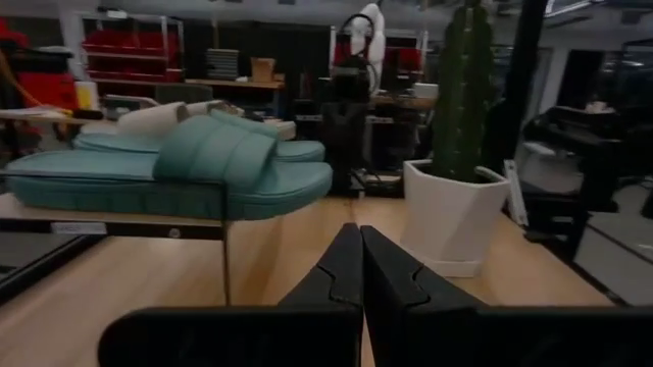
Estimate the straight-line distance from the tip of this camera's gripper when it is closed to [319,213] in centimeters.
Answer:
55.5

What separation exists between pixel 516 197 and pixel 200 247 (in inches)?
25.39

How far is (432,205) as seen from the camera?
43.9cm

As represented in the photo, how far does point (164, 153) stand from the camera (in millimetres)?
250

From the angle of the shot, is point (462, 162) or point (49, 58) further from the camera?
point (49, 58)

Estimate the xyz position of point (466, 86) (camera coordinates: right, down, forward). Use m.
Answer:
(0.175, -0.127, 0.416)

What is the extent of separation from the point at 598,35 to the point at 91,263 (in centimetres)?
679.5

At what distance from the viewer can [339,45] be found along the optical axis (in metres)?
4.618

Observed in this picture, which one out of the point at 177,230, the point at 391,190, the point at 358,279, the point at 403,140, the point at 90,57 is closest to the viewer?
the point at 358,279

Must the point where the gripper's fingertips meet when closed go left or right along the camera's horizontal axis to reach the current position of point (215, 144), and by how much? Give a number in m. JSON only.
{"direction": "left", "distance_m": 0.102}

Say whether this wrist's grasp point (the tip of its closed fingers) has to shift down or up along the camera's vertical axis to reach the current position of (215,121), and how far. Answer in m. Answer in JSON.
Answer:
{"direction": "up", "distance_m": 0.078}

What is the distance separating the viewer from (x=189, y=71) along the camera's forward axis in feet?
15.299

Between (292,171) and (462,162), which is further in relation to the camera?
(462,162)

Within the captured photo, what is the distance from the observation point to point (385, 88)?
2819 mm

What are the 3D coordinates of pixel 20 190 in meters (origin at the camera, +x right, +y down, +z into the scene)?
(-0.234, 0.003, 0.249)

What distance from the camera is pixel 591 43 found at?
506.4 centimetres

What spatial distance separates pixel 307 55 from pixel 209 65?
140.4 centimetres

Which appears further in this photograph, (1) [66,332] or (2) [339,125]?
(2) [339,125]

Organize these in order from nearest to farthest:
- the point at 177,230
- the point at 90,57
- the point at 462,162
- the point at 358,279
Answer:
the point at 358,279 < the point at 177,230 < the point at 462,162 < the point at 90,57

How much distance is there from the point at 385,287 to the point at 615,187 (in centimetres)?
91.2

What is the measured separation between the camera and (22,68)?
2.293 meters

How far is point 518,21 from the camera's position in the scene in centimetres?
66.3

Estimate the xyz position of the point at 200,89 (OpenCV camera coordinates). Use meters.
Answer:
(-1.074, -0.816, 2.758)

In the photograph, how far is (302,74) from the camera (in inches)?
186.59

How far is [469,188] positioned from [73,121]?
2407mm

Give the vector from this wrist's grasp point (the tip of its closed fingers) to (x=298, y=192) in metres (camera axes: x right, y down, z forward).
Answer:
(-0.036, -0.014, 0.175)

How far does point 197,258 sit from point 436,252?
0.337m
